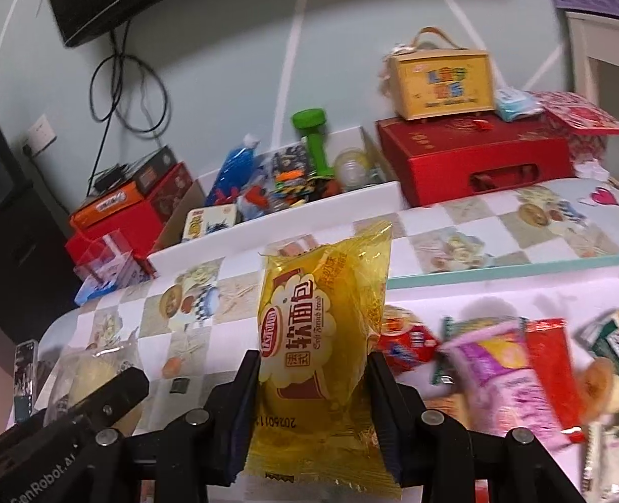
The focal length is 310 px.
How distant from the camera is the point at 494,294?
0.846 feet

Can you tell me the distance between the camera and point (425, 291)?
281 millimetres

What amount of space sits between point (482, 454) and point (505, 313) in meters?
0.225

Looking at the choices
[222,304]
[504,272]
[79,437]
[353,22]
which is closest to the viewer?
[79,437]

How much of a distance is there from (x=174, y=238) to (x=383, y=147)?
45.5 centimetres

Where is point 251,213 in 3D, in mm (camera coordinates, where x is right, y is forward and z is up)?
(-112, 598, 75)

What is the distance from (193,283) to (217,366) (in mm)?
143

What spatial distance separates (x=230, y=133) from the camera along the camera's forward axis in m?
0.664

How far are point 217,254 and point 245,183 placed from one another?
25.0 cm

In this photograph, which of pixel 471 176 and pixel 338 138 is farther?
pixel 338 138

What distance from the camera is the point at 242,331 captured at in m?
0.328

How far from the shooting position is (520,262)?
0.279 m

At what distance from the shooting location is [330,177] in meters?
0.590

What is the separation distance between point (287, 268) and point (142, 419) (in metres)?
0.283

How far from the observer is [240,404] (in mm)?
80

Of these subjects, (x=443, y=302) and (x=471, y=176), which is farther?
(x=471, y=176)

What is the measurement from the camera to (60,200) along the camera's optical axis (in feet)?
2.360

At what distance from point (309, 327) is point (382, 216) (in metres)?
0.334

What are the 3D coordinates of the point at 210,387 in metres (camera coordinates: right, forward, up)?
(-0.101, 0.281, -0.135)

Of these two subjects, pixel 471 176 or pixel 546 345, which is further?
pixel 471 176

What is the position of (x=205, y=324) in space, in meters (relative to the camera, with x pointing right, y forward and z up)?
(-0.125, 0.352, -0.086)

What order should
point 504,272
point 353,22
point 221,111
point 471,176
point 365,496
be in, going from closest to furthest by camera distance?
point 365,496, point 504,272, point 471,176, point 353,22, point 221,111

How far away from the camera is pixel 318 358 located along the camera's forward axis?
93 millimetres
